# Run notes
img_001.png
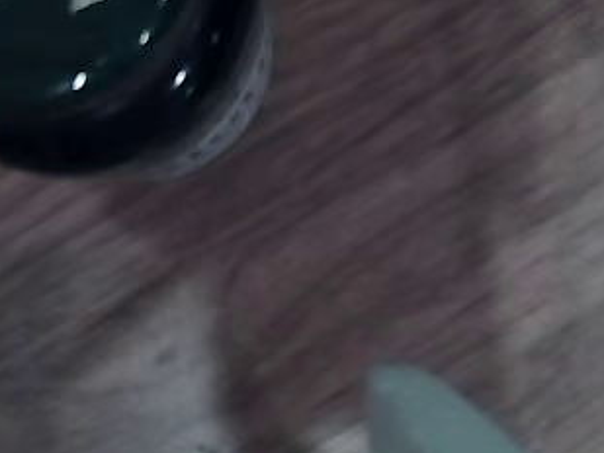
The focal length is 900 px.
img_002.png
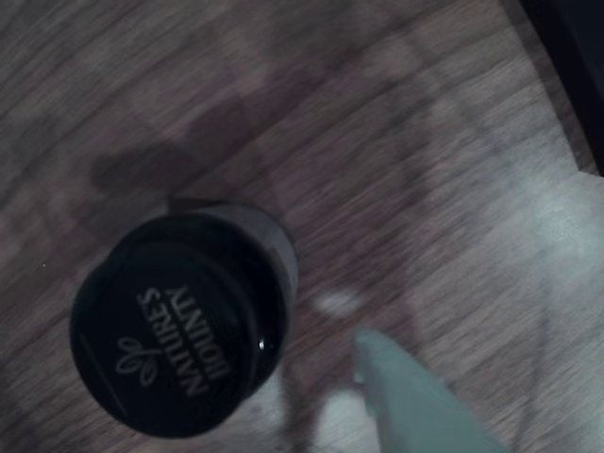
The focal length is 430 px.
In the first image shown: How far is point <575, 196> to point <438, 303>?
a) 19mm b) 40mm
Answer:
b) 40mm
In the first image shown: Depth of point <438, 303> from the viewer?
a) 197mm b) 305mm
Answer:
a) 197mm
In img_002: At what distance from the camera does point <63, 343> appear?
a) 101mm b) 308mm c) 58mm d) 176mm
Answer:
d) 176mm
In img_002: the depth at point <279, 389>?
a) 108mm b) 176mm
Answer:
b) 176mm
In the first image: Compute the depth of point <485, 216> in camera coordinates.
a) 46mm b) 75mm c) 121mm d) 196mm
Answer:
d) 196mm
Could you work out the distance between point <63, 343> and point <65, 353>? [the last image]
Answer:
6mm
